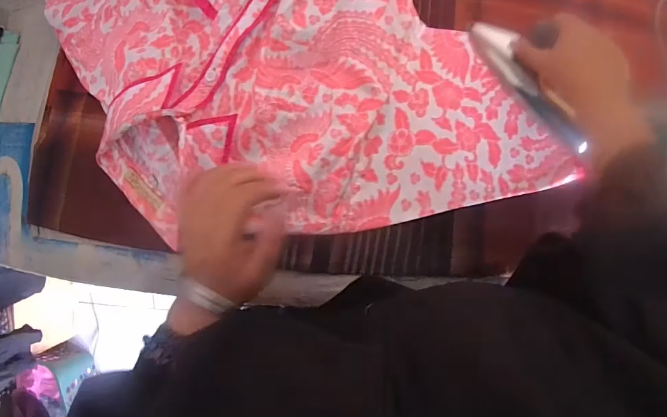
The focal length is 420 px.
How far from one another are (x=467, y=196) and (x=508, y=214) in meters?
0.053

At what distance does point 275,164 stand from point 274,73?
0.320 feet

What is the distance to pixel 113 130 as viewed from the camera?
394 millimetres

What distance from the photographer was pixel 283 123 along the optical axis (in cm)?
43.2

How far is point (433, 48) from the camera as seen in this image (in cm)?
45.0

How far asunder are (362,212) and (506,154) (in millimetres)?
178

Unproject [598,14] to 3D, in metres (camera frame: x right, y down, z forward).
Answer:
(0.364, -0.277, 0.461)

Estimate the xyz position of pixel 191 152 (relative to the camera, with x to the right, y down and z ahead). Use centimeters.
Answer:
(-14.0, -5.2, 39.3)

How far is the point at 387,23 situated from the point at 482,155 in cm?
18.4

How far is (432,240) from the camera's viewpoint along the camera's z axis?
442mm

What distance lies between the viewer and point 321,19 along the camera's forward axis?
16.05 inches

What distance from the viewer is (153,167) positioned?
42.7cm

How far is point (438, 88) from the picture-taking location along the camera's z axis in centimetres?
45.0

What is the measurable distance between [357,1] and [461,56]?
0.459 feet

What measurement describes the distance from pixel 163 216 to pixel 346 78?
0.246 m

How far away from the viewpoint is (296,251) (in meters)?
0.437

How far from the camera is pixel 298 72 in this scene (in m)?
0.438

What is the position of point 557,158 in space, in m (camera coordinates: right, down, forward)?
(0.264, -0.058, 0.446)
